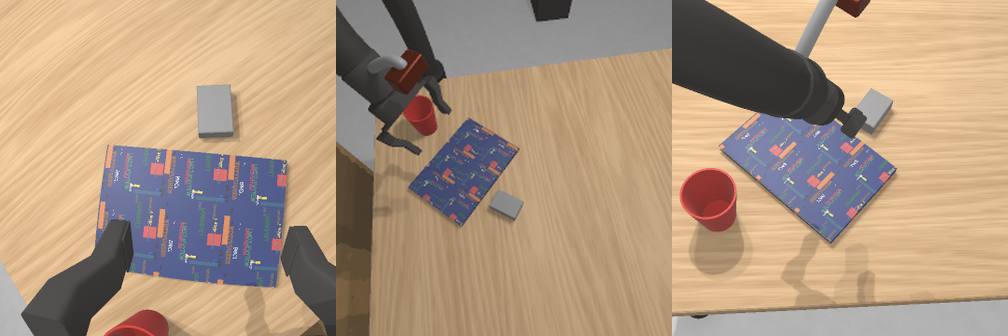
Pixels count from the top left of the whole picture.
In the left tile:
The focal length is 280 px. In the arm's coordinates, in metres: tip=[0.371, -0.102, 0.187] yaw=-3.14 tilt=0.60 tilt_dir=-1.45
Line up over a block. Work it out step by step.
Block: pixel (215, 111)
Spot straight below the gripper: (212, 225)
Gap right in the picture ~ -0.002 m
Gap up in the picture ~ 0.146 m
Picture right, in the arm's axes = (cos(yaw), sin(yaw)) = (cos(-3.14), sin(-3.14)) = (-1.000, -0.002)
Picture up, in the arm's axes = (-sin(yaw), cos(yaw)) = (0.002, -1.000)
Move = gap right * picture right + gap up * picture up = -0.002 * (-1.000, -0.002) + 0.146 * (0.002, -1.000) = (0.002, -0.146) m
Goal = tip + move = (0.371, -0.102) + (0.002, -0.146) = (0.373, -0.248) m
Length of the move = sqrt(0.002**2 + (-0.146)**2) = 0.146 m
Lined up before the move (within 0.02 m)? 0.146 >= 0.02, so no
